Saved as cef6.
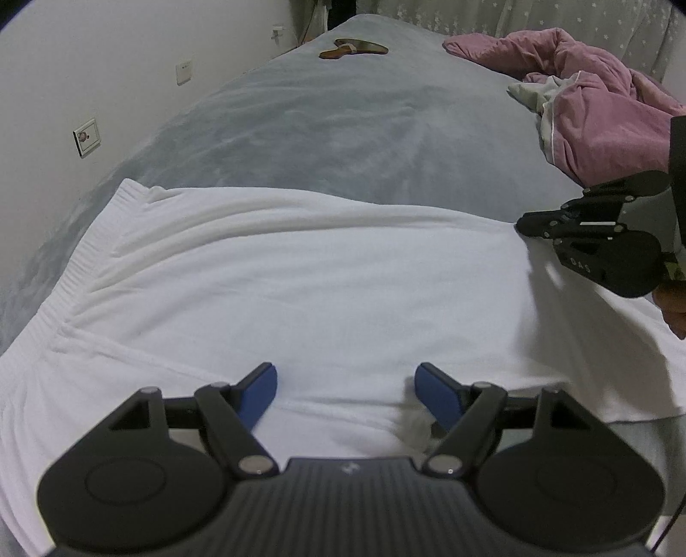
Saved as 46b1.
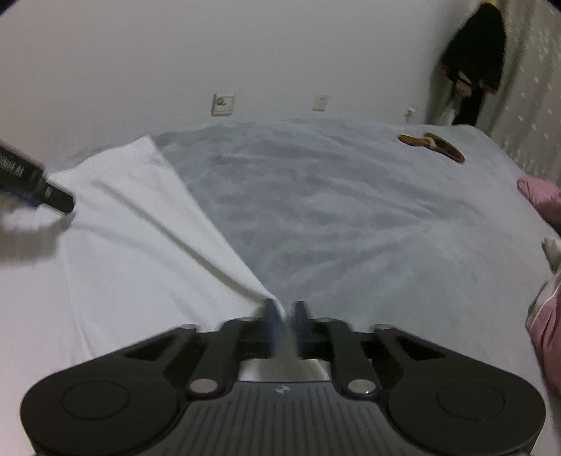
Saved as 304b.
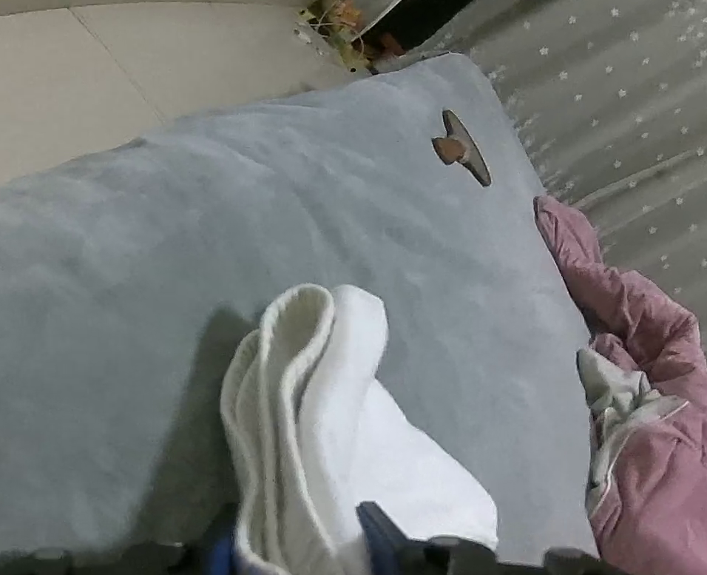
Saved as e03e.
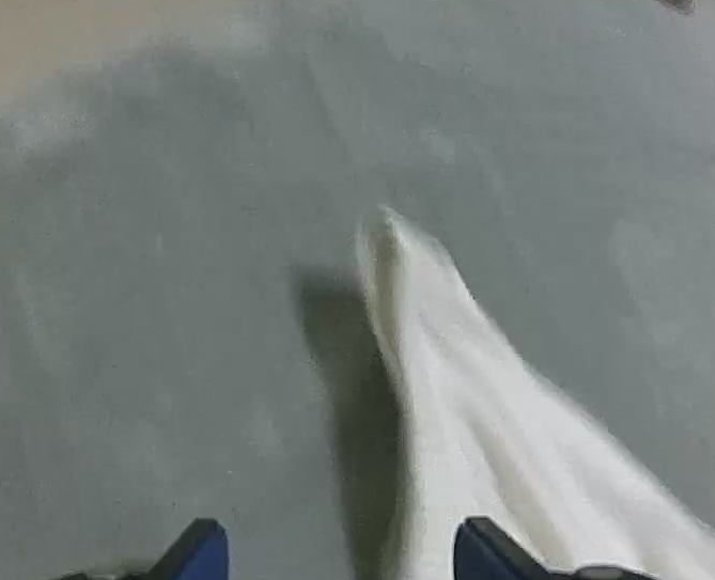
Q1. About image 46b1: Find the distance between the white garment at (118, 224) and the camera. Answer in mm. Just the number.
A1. 195

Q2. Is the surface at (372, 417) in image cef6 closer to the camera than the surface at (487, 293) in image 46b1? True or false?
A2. true

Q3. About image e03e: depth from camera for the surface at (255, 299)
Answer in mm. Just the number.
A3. 235

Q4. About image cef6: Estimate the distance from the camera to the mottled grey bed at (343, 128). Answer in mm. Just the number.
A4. 301

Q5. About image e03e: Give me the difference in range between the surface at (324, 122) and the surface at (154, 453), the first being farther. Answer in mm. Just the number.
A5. 107

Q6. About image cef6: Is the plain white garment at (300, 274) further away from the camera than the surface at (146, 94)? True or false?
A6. false

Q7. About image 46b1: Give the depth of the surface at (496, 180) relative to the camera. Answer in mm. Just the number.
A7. 566

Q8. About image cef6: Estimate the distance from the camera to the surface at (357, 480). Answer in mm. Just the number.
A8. 55

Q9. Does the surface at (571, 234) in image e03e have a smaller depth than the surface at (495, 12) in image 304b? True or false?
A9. true

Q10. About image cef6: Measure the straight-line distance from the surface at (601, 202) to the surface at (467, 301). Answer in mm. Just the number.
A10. 142

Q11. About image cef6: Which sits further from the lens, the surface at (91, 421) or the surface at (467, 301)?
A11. surface at (467, 301)

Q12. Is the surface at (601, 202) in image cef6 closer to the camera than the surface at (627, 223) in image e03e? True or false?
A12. true

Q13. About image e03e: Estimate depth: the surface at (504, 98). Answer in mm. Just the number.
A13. 381

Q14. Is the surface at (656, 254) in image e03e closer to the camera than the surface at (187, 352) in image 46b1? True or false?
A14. false

